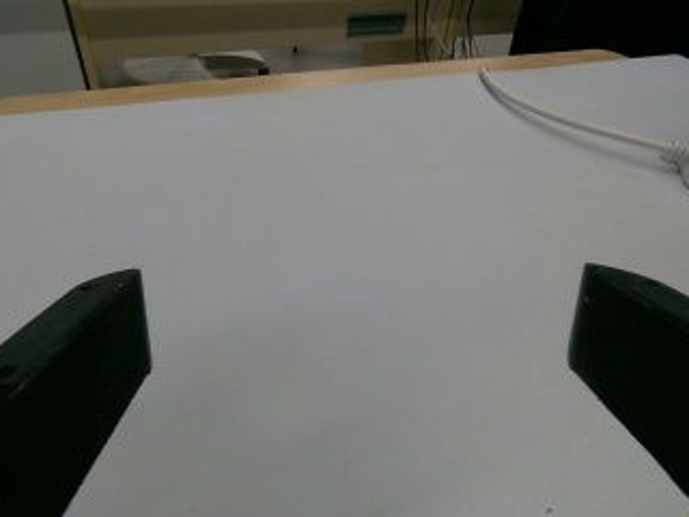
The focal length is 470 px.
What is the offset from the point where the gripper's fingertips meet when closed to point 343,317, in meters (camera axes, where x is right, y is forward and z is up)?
(-0.003, 0.112, -0.022)

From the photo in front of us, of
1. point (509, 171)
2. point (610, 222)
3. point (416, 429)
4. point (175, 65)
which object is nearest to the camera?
point (416, 429)

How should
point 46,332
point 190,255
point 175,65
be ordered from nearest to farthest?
1. point 46,332
2. point 190,255
3. point 175,65

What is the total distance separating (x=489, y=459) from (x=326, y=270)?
4.65 inches

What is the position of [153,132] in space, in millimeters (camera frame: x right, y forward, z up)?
(-148, 351, 98)

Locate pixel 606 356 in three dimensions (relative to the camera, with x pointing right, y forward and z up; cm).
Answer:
(4.5, 8.5, -1.7)

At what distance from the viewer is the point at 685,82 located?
55.4 cm

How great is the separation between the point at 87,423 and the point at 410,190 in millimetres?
271

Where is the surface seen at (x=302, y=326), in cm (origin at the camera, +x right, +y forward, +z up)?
(-2.0, 21.8, -3.2)

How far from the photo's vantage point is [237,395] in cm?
18.6

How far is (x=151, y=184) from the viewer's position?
295mm

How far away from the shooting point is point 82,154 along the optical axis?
317 millimetres

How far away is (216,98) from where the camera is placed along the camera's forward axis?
41.2 cm

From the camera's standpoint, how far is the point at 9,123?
34.2 centimetres

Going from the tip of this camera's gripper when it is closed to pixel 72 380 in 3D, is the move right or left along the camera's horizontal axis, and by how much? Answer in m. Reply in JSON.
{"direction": "left", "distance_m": 0.043}

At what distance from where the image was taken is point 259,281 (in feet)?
0.78

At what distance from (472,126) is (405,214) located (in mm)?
159

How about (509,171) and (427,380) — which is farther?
(509,171)

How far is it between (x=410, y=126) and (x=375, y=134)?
0.125ft

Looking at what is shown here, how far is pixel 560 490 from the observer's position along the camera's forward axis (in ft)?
0.57

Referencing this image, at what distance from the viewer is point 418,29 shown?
1.45 m

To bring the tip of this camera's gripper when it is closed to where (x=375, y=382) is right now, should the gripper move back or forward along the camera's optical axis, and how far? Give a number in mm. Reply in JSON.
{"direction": "forward", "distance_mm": 86}

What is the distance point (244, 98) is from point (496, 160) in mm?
225

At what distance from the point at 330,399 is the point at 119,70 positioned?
1385 mm

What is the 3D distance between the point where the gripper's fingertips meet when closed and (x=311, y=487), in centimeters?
9.0

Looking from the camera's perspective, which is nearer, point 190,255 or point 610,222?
point 190,255

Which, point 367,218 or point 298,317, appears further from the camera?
point 367,218
